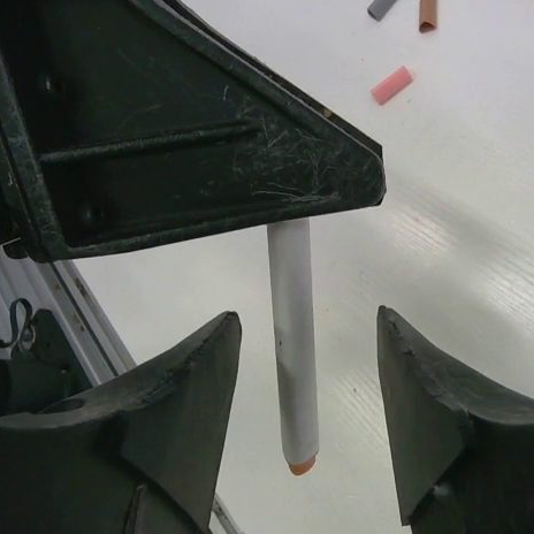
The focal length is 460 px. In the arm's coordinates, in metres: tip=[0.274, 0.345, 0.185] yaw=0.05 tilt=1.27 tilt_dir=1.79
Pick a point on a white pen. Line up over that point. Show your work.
White pen: at (289, 237)
Going straight down, the gripper lands at: (307, 319)
Offset right in the picture ≈ 0.010 m (measured parallel to the ground, though from here the point appears left of the landing spot)
Offset up in the picture ≈ 0.018 m
Picture right, in the arm's axes = (cos(yaw), sin(yaw)) = (cos(0.05), sin(0.05)) = (0.999, 0.050)
Picture up, in the arm's axes = (-sin(yaw), cos(yaw)) = (-0.050, 0.999)
Move = offset right × picture right + offset up × picture up = 0.010 × (0.999, 0.050) + 0.018 × (-0.050, 0.999) = (0.009, 0.018) m
New position = tip + move = (0.274, 0.345) + (0.009, 0.018) = (0.283, 0.363) m
Length of the move = √(0.009² + 0.018²) = 0.02012 m
Lined up to begin with (within 0.02 m)? 0.02012 ≥ 0.02, so no
